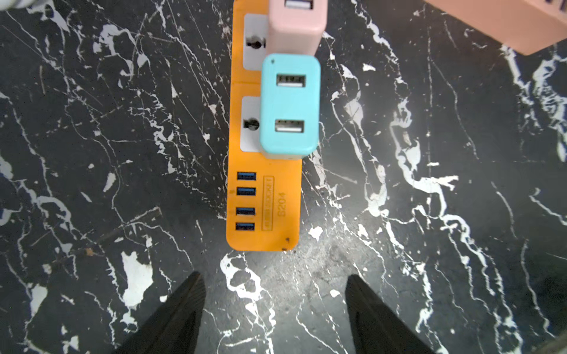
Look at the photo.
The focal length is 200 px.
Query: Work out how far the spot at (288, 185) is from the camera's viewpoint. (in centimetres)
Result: 12.7 cm
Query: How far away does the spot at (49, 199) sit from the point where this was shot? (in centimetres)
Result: 14.7 cm
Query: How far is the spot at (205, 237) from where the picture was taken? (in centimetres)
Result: 15.5 cm
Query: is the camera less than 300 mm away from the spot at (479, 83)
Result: Yes
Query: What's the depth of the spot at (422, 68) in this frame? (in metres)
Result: 0.164 m
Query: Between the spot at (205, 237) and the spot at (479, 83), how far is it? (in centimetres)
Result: 25.8 cm
